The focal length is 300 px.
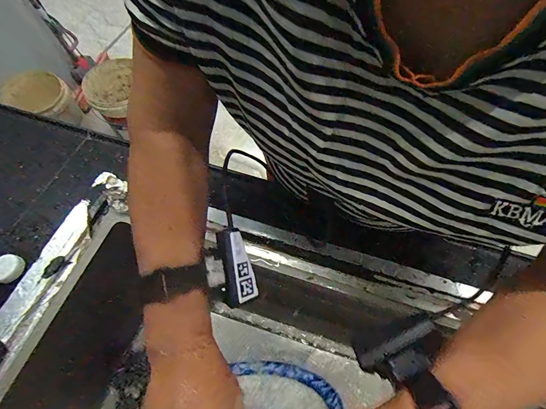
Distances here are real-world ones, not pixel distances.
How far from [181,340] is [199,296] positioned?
0.036 m

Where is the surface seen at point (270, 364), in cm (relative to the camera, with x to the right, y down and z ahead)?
(-0.2, 20.5, 39.7)

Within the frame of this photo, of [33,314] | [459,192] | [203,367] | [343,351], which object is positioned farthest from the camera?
[343,351]

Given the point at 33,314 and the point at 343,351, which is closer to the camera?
the point at 33,314

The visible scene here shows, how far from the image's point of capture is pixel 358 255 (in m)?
0.365

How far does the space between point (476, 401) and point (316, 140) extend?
21.5 centimetres

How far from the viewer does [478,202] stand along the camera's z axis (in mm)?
192

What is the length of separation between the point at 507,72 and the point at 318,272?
27.5 cm

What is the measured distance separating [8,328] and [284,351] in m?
0.368

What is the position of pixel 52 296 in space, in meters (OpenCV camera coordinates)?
(-0.253, 0.105, 0.365)

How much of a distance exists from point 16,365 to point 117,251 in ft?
0.478

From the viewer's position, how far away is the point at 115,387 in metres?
0.465

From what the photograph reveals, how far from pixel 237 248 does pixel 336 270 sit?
151mm

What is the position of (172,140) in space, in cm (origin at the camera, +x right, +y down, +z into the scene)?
(-8.5, -5.5, 25.9)

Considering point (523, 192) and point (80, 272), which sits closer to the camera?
point (523, 192)

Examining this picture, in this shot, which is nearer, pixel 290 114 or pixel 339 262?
pixel 290 114

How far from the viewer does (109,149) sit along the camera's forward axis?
454mm

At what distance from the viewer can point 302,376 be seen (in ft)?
1.227

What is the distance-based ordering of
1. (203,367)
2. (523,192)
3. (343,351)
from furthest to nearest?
1. (343,351)
2. (203,367)
3. (523,192)

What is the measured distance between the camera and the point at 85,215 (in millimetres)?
404

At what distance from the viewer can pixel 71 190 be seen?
1.364 ft

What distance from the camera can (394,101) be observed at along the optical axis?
190 mm

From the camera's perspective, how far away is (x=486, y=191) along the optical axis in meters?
0.186
